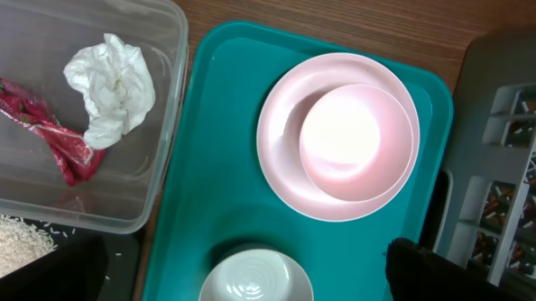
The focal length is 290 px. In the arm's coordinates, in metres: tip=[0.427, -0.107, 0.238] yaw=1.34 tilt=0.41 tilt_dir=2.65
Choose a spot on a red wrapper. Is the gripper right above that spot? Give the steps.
Red wrapper: at (40, 127)
Where the gripper would land: (223, 162)
Error right in the image ~ -0.174 m
Error up in the image ~ 0.039 m
Image right, in the arm's axes = (cos(yaw), sin(yaw)) = (cos(1.34), sin(1.34)) = (0.229, 0.973)
Image up, in the arm's axes = (-sin(yaw), cos(yaw)) = (-0.973, 0.229)
Move = error right * image right + error up * image up = -0.174 * (0.229, 0.973) + 0.039 * (-0.973, 0.229) = (-0.078, -0.160) m
Target = tip + move = (0.427, -0.107) + (-0.078, -0.160) = (0.349, -0.267) m
Length of the move = sqrt((-0.078)**2 + (-0.160)**2) = 0.178 m
Lined up (within 0.02 m)? 0.178 >= 0.02, so no
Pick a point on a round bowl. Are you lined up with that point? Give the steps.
Round bowl: at (356, 136)
Where the gripper would land: (223, 162)
Error right in the image ~ 0.154 m
Error up in the image ~ 0.032 m
Image right, in the arm's axes = (cos(yaw), sin(yaw)) = (cos(1.34), sin(1.34)) = (0.229, 0.973)
Image up, in the arm's axes = (-sin(yaw), cos(yaw)) = (-0.973, 0.229)
Move = error right * image right + error up * image up = 0.154 * (0.229, 0.973) + 0.032 * (-0.973, 0.229) = (0.004, 0.157) m
Target = tip + move = (0.427, -0.107) + (0.004, 0.157) = (0.431, 0.050) m
Length of the move = sqrt(0.004**2 + 0.157**2) = 0.157 m
Lined up (within 0.02 m)? 0.157 >= 0.02, so no
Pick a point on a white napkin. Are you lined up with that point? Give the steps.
White napkin: at (112, 83)
Where the gripper would land: (223, 162)
Error right in the image ~ -0.103 m
Error up in the image ~ 0.080 m
Image right, in the arm's axes = (cos(yaw), sin(yaw)) = (cos(1.34), sin(1.34)) = (0.229, 0.973)
Image up, in the arm's axes = (-sin(yaw), cos(yaw)) = (-0.973, 0.229)
Move = error right * image right + error up * image up = -0.103 * (0.229, 0.973) + 0.080 * (-0.973, 0.229) = (-0.101, -0.082) m
Target = tip + move = (0.427, -0.107) + (-0.101, -0.082) = (0.326, -0.189) m
Length of the move = sqrt((-0.101)**2 + (-0.082)**2) = 0.130 m
Lined up (within 0.02 m)? 0.130 >= 0.02, so no
